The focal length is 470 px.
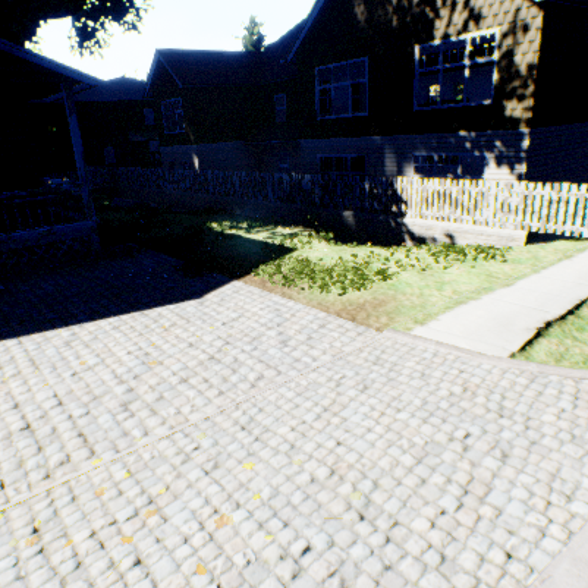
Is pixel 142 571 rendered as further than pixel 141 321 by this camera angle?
No

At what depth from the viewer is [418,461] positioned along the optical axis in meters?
4.42

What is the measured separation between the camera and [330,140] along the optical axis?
2046 cm

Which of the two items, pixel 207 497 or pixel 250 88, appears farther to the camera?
pixel 250 88

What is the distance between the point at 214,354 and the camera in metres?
6.80

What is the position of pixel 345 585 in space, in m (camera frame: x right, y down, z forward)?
(0.34, 2.00, 3.23)

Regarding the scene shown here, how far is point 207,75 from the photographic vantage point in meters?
28.9

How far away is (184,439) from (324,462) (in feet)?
5.01

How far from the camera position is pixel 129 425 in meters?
5.15

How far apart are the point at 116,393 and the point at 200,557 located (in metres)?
2.95

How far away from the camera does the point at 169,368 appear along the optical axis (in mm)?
6414

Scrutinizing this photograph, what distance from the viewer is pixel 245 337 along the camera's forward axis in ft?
23.9

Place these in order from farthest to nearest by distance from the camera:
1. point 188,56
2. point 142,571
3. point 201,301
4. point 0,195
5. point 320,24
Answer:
1. point 188,56
2. point 320,24
3. point 0,195
4. point 201,301
5. point 142,571

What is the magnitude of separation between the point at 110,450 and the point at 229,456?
1.29 meters

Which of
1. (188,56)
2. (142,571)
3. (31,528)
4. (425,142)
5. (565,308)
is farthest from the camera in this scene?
(188,56)

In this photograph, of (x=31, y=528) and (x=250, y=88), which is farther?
(x=250, y=88)

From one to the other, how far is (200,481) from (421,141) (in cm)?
1577

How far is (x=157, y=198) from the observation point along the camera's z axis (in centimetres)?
2924

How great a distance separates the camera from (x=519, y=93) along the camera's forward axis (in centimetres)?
1444

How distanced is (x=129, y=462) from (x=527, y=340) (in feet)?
17.4

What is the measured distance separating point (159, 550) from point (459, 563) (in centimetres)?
221

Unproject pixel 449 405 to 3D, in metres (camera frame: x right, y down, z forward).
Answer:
(1.67, 1.22, 5.26)

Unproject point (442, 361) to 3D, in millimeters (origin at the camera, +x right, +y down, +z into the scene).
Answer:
(1892, 882, 6262)
